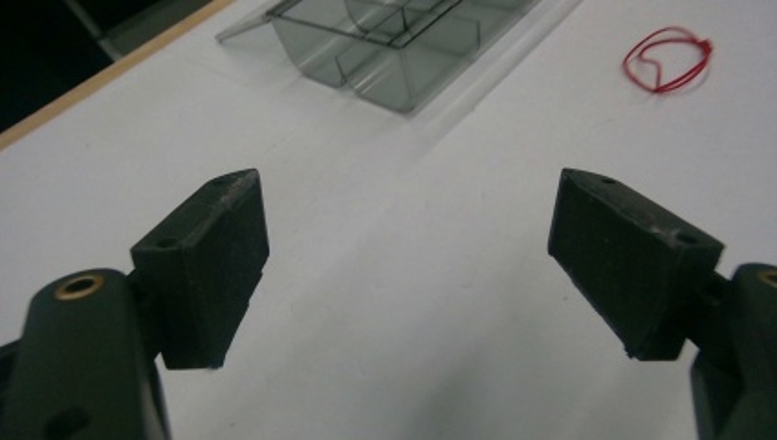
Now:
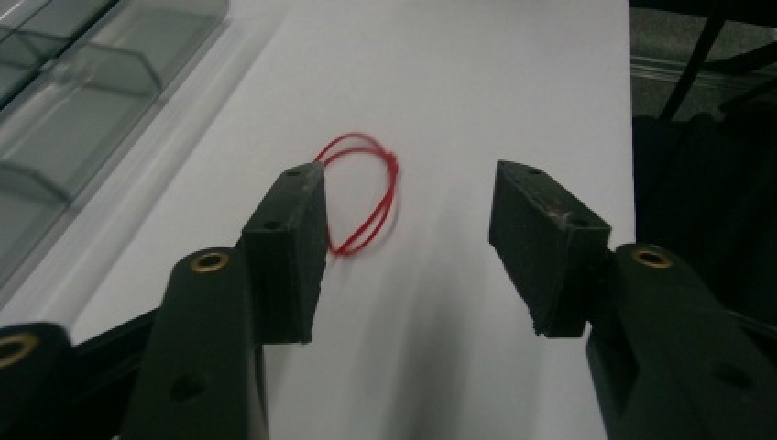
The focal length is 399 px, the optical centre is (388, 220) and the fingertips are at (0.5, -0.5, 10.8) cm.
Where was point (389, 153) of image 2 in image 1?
[704, 40]
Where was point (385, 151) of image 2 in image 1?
[699, 39]
